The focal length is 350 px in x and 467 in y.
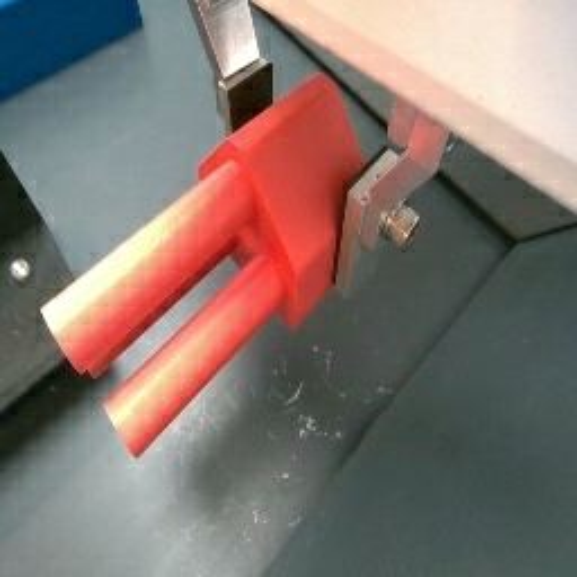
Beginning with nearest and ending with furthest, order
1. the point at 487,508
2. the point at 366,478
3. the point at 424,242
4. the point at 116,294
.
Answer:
the point at 116,294 → the point at 487,508 → the point at 366,478 → the point at 424,242

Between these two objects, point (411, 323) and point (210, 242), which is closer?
point (210, 242)

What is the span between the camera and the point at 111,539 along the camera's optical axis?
17.4cm

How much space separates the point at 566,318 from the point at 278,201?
0.549ft

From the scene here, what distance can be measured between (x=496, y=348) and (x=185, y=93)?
0.917 ft

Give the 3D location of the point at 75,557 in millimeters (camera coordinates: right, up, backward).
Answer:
(-101, -99, -170)

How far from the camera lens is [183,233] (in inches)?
4.20

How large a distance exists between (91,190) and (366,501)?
0.243m

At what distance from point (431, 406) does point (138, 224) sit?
20.9 cm

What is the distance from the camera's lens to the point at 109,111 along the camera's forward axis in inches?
11.62

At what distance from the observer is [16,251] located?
22.7 centimetres

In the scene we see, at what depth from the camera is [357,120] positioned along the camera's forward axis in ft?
0.996

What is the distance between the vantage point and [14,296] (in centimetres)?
21.5

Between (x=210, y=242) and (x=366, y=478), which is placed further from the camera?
(x=366, y=478)

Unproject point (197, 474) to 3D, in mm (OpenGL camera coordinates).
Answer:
(-45, -75, -187)

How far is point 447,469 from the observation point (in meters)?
0.155

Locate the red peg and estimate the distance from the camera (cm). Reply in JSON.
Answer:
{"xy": [219, 318], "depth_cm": 11.7}

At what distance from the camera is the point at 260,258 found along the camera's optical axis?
4.92 inches
